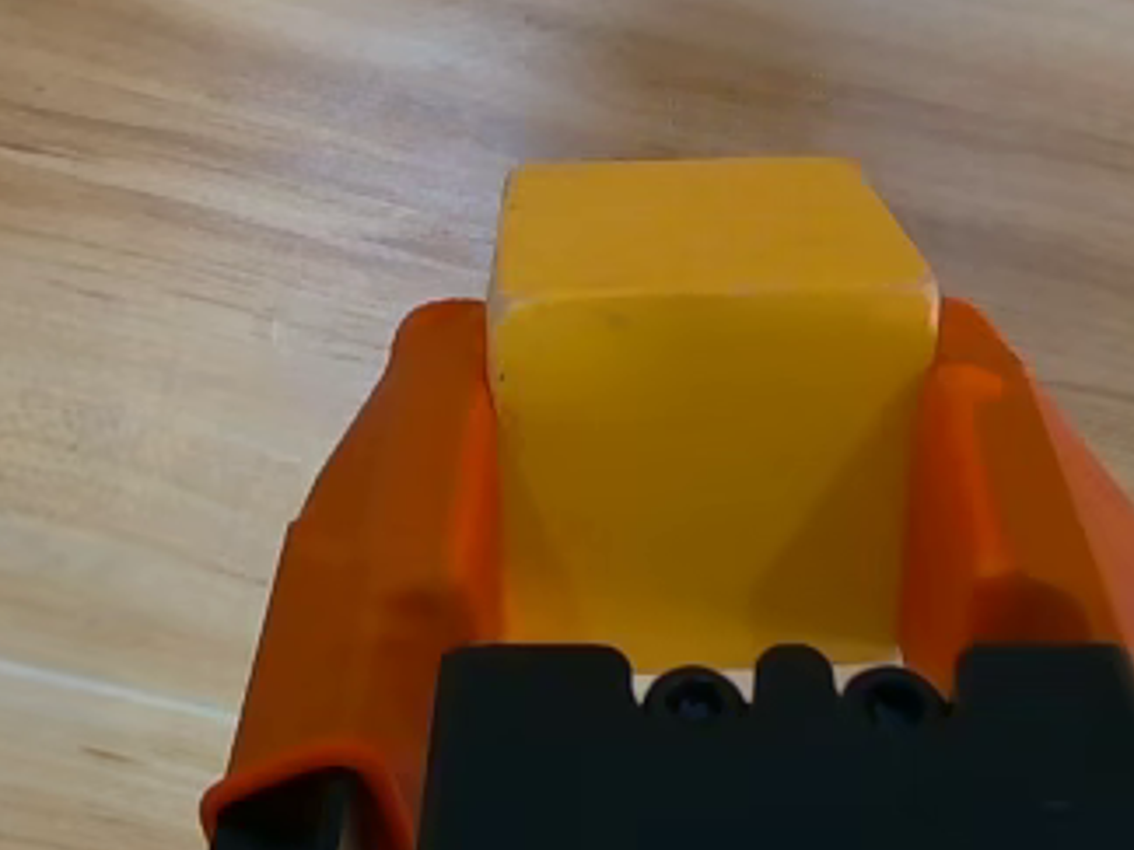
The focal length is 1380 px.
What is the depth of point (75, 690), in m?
0.252
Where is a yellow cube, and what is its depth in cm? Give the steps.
Position in the image: (712, 327)
Edge pixels: (499, 419), (912, 409)
Size in pixels = sqrt((912 - 499)^2 + (419 - 409)^2) = 413 px
Actual size: about 3.9 cm
Depth = focal length * actual size / size in pixels = 1380 * 3.9 / 413 = 13.0 cm
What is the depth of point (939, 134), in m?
0.222
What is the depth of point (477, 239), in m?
0.228
